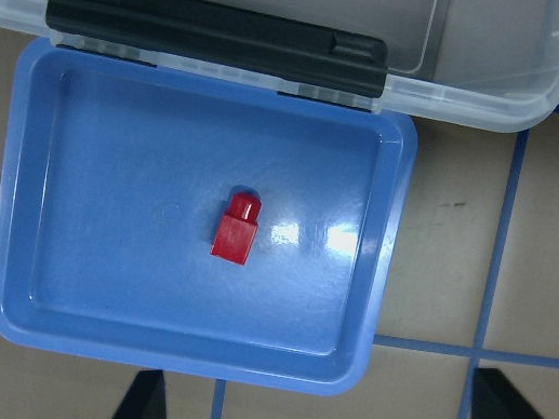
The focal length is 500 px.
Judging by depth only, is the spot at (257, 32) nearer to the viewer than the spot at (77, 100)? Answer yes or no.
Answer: yes
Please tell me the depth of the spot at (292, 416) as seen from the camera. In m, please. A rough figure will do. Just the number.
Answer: 0.49
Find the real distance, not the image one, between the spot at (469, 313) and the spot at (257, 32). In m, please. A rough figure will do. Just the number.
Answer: 0.35
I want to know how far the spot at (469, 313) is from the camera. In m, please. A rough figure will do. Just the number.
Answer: 0.48
